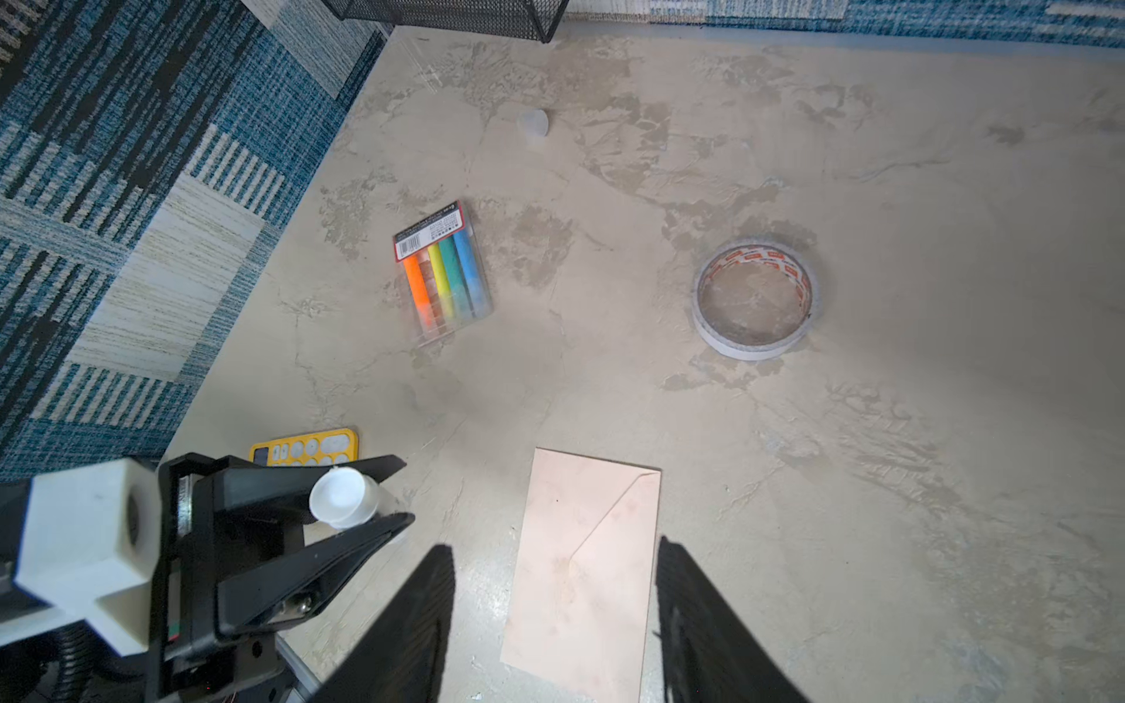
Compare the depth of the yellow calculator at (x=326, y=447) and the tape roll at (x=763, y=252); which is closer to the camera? the tape roll
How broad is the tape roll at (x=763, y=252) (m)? around 0.095m
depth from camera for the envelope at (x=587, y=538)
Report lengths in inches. around 12.8in
